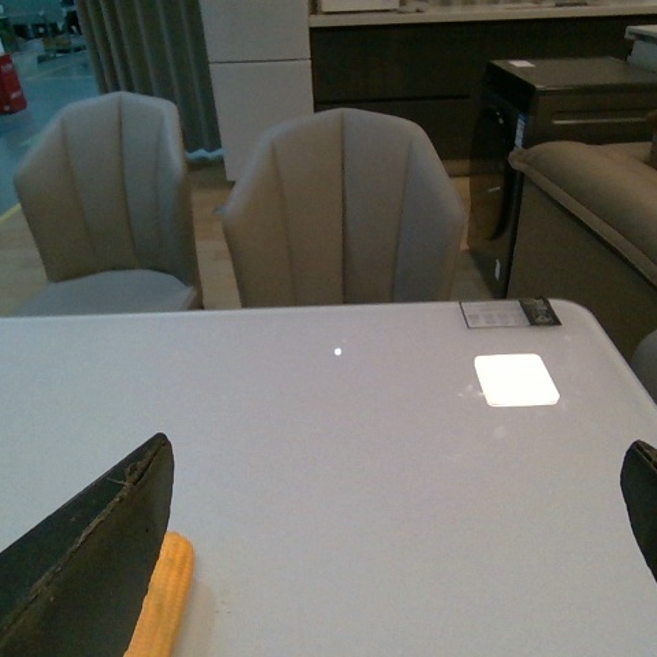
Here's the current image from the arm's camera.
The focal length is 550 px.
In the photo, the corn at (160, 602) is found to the left of the gripper.
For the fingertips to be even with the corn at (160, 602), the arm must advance 167 millimetres.
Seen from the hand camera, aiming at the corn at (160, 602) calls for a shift down.
